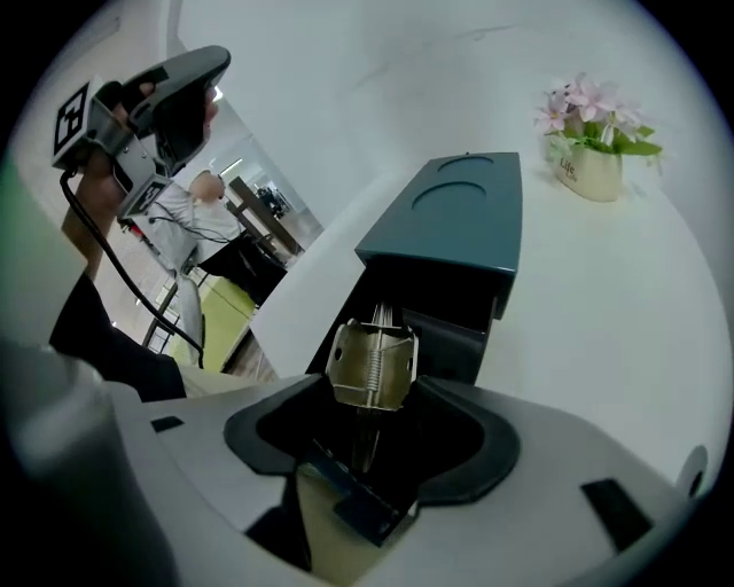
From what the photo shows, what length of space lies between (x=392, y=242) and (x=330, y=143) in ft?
2.06

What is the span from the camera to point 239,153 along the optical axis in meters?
2.56

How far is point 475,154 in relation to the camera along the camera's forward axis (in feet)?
0.65

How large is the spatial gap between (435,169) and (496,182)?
10.5cm

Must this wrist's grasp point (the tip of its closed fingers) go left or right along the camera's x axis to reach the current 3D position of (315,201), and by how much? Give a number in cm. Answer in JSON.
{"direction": "left", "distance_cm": 29.3}

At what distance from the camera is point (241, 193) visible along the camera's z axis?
1474 millimetres

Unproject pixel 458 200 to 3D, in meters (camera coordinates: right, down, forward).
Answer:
(0.089, -0.092, 0.152)

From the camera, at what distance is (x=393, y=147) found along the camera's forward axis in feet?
1.38

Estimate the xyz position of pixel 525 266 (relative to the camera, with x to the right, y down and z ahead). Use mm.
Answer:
(174, -28, 154)

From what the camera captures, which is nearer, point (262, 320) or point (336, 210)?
point (262, 320)

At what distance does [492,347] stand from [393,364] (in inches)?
4.02

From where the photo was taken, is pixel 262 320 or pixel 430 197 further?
pixel 262 320

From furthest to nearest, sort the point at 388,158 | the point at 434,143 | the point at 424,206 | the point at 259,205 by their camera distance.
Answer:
1. the point at 259,205
2. the point at 388,158
3. the point at 434,143
4. the point at 424,206

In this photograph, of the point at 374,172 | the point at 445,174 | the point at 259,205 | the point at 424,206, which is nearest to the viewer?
the point at 424,206

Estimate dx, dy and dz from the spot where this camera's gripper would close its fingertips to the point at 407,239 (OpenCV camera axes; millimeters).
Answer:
(40, -100, 42)

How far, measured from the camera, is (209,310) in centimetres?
105.2

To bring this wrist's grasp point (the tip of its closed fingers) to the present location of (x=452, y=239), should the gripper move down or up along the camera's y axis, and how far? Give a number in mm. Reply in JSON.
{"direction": "up", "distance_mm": 95}

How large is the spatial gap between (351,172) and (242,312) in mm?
1270

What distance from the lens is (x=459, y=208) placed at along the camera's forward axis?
0.14 metres

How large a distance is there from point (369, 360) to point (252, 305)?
144.8 cm

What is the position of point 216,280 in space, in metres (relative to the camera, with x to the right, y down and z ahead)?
(-1.126, -0.083, 1.023)

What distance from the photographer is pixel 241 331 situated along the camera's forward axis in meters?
1.25

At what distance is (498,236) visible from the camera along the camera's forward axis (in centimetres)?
10.8

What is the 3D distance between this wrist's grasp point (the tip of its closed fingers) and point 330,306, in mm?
161

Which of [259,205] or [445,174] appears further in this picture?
[259,205]

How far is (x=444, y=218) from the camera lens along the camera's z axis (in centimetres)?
14.5
